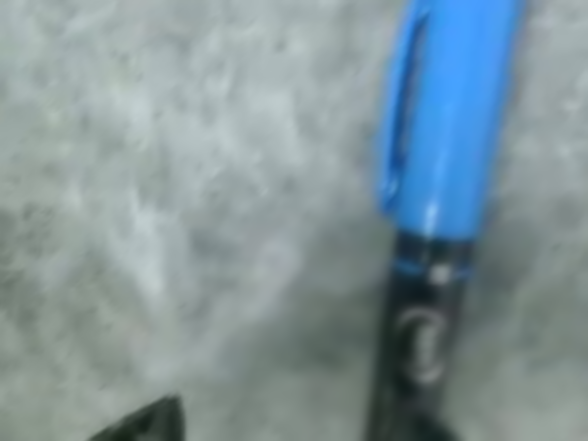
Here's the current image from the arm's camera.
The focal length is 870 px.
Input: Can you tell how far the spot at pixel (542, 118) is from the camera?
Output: It's about 129 mm away.
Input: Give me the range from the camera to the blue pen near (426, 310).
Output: 127 mm or so.
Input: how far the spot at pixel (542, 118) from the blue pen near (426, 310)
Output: They're about 33 mm apart.
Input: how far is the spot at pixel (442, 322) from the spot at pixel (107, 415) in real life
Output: Around 56 mm.
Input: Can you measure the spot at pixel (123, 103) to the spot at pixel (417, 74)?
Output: 43 mm or so.
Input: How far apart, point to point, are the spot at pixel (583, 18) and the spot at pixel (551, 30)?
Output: approx 4 mm
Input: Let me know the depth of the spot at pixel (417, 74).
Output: Roughly 126 mm from the viewpoint.
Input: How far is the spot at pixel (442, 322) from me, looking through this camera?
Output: I'd estimate 128 mm.
